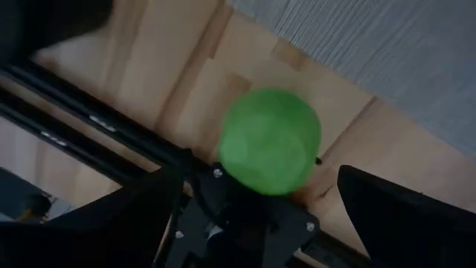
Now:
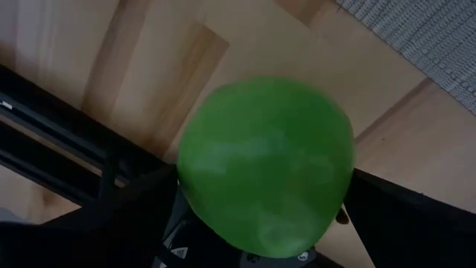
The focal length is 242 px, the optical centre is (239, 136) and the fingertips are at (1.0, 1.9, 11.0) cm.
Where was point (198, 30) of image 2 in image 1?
[233, 77]
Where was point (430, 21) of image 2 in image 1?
[369, 63]
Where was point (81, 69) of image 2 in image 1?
[155, 104]
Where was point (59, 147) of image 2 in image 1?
[138, 153]
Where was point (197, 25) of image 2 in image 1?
[232, 74]
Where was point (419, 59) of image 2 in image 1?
[367, 86]
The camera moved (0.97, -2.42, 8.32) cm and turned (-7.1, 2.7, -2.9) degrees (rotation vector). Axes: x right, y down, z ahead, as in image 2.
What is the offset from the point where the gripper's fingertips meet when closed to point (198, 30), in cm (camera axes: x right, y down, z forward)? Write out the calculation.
Same point in image 1: (233, 77)
Lens distortion: small
Without the rotation = (233, 77) rotated by (7.1, -2.7, 2.9) degrees = (225, 43)
Disparity in x = 225 - 198 = 27 px
Pixels from centre = 225 - 239 = -14 px
Depth = (focal length * move right - pixels from centre * move ahead) / disparity = (242 * 0.97 - (-14) * 8.32) / 27 = (234.74 - (-116.48)) / 27 = 351.22 / 27 = 13.0 cm
Right of the camera = (x - centre x) * depth / focal length = (198 - 239) * 13.0 / 242 = -2.2 cm
Down from the camera = (y - centre y) * depth / focal length = (30 - 136) * 13.0 / 242 = -5.7 cm
Offset = (right, down, depth) - fingertips = (-2.2, -5.7, 13.0) - (1.0, 1.9, 11.0) = (-3.2, -7.6, 2.0) cm
Between the fingers? no
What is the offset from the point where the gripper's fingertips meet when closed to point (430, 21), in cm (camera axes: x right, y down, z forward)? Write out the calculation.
Same point in image 1: (369, 63)
Lens distortion: small
Without the rotation = (369, 63) rotated by (7.1, -2.7, 2.9) degrees = (364, 38)
Disparity in x = 364 - 430 = -66 px
Pixels from centre = 364 - 239 = 125 px
Depth = (focal length * move right - pixels from centre * move ahead) / disparity = (242 * 0.97 - 125 * 8.32) / (-66) = (234.74 - 1040) / (-66) = -805.26 / (-66) = 12.2 cm
Right of the camera = (x - centre x) * depth / focal length = (430 - 239) * 12.2 / 242 = 9.6 cm
Down from the camera = (y - centre y) * depth / focal length = (21 - 136) * 12.2 / 242 = -5.8 cm
Offset = (right, down, depth) - fingertips = (9.6, -5.8, 12.2) - (1.0, 1.9, 11.0) = (8.6, -7.7, 1.2) cm
Between the fingers? no
